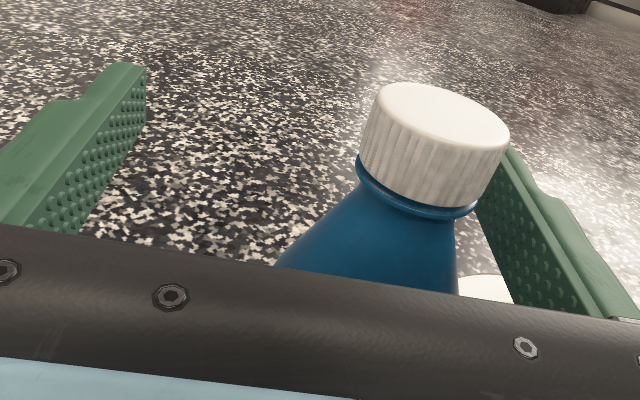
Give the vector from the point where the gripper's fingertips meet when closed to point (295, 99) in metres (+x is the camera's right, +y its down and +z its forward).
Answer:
(-0.028, -0.094, 0.379)

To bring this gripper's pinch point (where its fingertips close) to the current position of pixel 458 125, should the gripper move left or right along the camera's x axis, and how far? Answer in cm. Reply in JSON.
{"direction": "right", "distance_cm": 3.1}

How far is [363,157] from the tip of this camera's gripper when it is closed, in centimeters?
4.6

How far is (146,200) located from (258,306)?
0.294 m

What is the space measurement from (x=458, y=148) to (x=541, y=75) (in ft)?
2.968

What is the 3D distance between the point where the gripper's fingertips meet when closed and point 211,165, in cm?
25.1

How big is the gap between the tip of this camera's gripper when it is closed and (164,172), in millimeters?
245

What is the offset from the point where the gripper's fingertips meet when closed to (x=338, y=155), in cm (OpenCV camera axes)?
(1.8, -2.1, 29.6)

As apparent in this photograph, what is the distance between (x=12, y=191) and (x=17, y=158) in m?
0.011

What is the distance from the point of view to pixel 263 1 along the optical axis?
85.2 centimetres

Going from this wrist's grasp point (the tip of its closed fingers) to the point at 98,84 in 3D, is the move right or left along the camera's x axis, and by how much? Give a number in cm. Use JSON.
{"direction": "left", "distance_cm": 5.9}

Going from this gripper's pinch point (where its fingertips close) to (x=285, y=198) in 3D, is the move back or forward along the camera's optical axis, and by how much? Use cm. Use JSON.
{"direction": "forward", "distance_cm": 21.9}

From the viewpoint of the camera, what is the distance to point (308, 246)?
12.7cm

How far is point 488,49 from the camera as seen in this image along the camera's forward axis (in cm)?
94.6

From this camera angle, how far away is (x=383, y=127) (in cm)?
9.9

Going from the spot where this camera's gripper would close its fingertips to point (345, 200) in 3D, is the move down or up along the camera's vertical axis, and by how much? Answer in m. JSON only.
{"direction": "down", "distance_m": 0.023}

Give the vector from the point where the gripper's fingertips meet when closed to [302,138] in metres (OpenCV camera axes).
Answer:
(-0.017, -0.039, 0.307)

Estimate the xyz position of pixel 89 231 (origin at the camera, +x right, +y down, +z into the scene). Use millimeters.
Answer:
(-149, 20, 294)

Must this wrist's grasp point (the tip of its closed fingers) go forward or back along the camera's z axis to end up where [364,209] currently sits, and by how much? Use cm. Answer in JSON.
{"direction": "back", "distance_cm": 3.8}

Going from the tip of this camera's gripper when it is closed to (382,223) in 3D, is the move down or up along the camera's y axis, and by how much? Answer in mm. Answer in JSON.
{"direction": "down", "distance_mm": 29}
